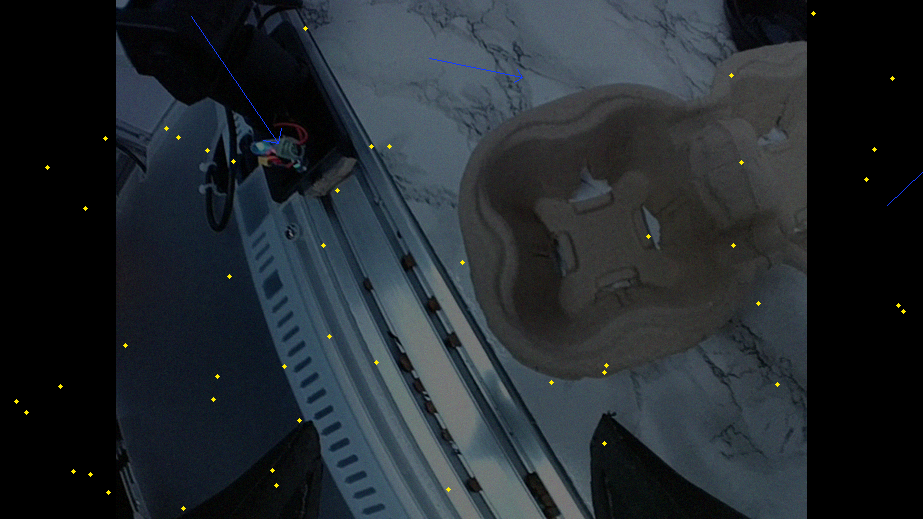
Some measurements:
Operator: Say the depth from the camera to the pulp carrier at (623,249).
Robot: 6.2 inches.
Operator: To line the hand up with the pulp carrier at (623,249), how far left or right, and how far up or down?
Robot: Right: 3.0 inches; up: 0.9 inches.
